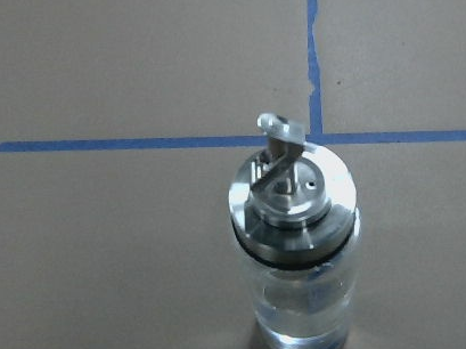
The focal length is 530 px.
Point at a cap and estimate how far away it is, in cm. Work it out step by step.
Location: (293, 196)
Edges: (236, 174), (353, 222)
Span in pixels = √((353 - 236)² + (222 - 174)²) = 126 px
Physical span ≈ 5.1 cm
Depth = focal length × physical span / span in pixels = 530 × 5.1 / 126 = 21.5 cm
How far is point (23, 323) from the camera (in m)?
0.352
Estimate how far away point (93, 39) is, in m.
0.485
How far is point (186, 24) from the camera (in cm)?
49.1
